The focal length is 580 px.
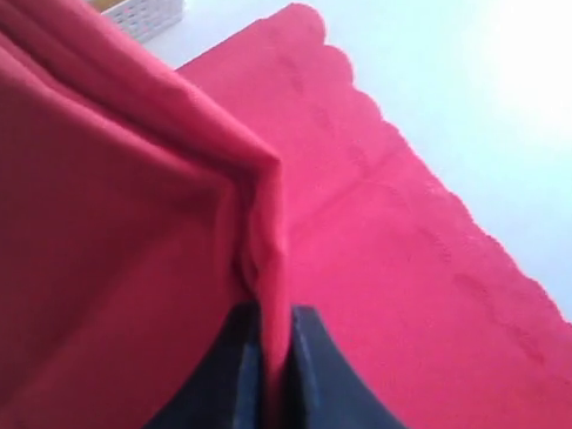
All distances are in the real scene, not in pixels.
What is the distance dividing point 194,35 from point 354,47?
11.3 cm

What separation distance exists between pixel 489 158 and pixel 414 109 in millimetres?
59

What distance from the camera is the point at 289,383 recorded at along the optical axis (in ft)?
0.31

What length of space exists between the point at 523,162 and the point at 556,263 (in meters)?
0.07

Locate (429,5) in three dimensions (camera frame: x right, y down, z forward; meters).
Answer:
(0.105, -0.154, 0.425)

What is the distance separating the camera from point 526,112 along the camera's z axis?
0.40 m

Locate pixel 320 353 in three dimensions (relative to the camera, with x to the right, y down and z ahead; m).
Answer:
(0.006, 0.023, 0.096)

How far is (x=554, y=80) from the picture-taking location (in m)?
0.41

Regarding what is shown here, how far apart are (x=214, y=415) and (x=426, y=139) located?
1.103 feet

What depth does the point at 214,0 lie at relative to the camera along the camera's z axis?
411 millimetres

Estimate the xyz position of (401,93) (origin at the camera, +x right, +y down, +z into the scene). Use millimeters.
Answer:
(79, -83, 398)

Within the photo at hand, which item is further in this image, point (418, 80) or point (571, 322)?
point (418, 80)

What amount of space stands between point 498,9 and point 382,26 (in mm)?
90

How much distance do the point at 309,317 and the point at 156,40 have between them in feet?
1.08

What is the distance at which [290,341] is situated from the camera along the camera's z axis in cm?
10.0

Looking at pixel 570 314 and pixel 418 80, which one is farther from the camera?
pixel 418 80

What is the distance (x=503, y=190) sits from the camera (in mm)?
380

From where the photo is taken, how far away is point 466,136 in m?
0.39

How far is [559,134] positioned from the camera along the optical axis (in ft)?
1.30

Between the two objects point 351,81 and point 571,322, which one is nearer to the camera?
point 571,322

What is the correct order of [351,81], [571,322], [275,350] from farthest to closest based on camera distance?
[351,81] > [571,322] > [275,350]

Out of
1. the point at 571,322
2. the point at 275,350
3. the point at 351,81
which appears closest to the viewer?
the point at 275,350

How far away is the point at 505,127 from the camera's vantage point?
39.6cm
